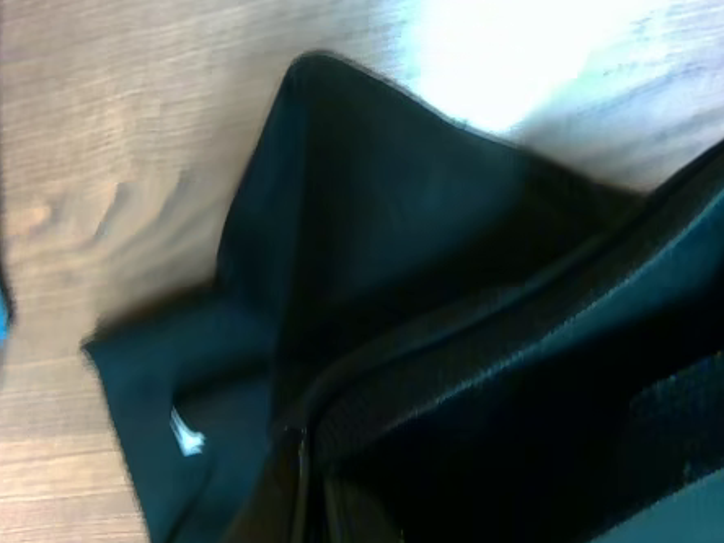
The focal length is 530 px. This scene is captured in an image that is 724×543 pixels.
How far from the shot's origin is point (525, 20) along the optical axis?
198mm

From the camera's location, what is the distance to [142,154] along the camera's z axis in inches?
8.61

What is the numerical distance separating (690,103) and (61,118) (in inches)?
9.85

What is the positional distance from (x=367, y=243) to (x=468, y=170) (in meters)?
0.05

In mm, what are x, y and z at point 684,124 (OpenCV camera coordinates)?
(120, -55, 207)

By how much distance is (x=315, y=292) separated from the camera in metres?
0.20

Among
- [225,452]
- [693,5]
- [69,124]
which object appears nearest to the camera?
[693,5]

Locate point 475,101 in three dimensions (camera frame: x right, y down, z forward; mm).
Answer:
(43, -65, 208)

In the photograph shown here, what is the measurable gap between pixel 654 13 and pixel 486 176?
0.08m

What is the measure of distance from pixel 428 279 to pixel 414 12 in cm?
10.0

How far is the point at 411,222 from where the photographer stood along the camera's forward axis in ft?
0.65

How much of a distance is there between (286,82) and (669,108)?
5.71 inches

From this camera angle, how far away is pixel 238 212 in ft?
0.73

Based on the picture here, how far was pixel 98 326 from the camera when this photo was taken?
246mm

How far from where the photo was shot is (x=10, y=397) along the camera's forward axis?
0.859ft

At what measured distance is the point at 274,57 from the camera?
0.672 feet

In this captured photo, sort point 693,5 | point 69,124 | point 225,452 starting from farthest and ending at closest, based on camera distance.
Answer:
point 225,452
point 69,124
point 693,5

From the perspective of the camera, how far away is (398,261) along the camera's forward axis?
197 millimetres

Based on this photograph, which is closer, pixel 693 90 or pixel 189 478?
pixel 693 90

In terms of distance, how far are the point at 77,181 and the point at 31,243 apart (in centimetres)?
4.0

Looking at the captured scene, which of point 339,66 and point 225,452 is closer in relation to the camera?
point 339,66

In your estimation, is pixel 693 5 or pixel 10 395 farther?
pixel 10 395

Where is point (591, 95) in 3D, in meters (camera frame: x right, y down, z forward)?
(0.086, -0.066, 0.205)
